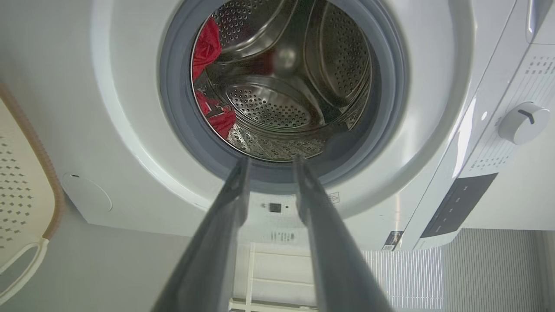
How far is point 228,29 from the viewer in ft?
1.993

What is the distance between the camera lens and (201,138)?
0.371 metres

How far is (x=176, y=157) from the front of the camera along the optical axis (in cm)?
37.9

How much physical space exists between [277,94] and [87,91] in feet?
1.633

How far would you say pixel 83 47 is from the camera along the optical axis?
267 mm

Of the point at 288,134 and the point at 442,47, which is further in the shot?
the point at 288,134

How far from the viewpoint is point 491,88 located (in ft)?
0.836

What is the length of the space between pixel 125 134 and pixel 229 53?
16.35 inches

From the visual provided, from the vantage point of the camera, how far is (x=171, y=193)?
1.305ft

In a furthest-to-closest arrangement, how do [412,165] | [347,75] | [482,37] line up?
1. [347,75]
2. [412,165]
3. [482,37]

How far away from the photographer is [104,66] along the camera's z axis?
0.290 m

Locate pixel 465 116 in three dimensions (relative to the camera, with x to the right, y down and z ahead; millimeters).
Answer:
(254, -46, 277)

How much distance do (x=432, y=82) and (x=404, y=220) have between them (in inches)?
9.85

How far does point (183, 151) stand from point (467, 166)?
46.2 centimetres

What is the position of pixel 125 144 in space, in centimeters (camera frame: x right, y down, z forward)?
(-24.7, -0.9, 34.7)

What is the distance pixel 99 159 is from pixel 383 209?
1.679ft

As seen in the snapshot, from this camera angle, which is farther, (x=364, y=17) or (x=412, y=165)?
(x=412, y=165)

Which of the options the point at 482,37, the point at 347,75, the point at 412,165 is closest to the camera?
the point at 482,37

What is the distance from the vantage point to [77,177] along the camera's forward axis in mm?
404

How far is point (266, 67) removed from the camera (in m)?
0.656

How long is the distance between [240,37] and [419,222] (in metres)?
0.635

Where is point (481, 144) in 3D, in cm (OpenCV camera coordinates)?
(30.1, -0.9, 30.0)

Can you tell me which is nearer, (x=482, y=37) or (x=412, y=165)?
(x=482, y=37)
